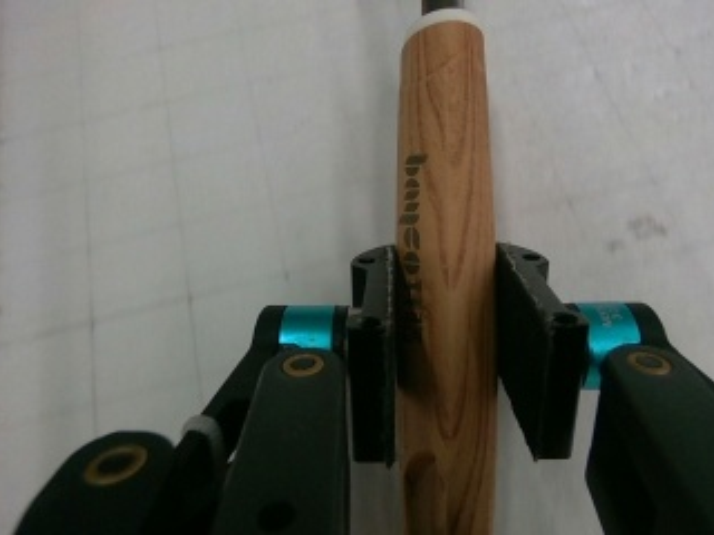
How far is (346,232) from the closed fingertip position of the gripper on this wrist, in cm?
2.7

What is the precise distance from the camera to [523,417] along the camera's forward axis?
73mm

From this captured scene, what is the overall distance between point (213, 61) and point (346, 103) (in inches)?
1.70

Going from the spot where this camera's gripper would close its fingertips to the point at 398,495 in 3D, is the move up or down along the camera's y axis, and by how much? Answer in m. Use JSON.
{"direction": "down", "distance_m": 0.040}

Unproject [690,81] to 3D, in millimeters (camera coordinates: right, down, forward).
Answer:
(93, -52, 128)

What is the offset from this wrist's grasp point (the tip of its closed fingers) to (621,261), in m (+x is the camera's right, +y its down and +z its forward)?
(0.046, -0.008, 0.001)

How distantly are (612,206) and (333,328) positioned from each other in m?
0.084

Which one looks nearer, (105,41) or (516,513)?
(516,513)

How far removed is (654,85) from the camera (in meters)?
0.128

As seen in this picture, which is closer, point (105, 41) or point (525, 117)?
point (525, 117)

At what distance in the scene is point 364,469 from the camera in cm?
10.0

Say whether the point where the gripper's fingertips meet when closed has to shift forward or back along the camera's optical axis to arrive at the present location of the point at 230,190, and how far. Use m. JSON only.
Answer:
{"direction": "forward", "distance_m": 0.018}

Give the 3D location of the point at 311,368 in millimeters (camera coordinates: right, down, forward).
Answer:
(-6, 13, 61)

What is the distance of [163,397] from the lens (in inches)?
4.43

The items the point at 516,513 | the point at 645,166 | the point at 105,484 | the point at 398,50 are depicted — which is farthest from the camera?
the point at 398,50

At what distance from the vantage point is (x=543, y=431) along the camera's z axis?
0.066m

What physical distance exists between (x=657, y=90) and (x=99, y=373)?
0.161m

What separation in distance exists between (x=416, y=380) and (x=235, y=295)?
0.188 ft

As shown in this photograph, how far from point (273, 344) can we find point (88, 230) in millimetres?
82

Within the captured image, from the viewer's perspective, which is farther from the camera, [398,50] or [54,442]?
[398,50]

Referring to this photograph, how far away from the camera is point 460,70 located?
0.094 meters

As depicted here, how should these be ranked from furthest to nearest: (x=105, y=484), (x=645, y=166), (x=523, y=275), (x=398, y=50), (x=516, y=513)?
(x=398, y=50) → (x=645, y=166) → (x=516, y=513) → (x=523, y=275) → (x=105, y=484)

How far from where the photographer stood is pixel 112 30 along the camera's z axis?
154 millimetres

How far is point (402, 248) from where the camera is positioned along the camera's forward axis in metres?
0.089

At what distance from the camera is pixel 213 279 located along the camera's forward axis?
12.1 cm

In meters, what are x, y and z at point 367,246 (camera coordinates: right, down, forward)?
(0.003, -0.005, 0.120)
